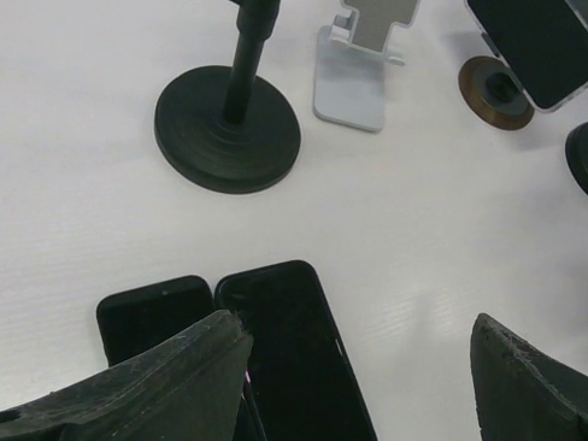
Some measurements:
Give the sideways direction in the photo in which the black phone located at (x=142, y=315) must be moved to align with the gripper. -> right
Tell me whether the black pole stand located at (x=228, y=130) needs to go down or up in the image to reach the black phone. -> down
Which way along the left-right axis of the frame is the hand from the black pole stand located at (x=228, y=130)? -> right
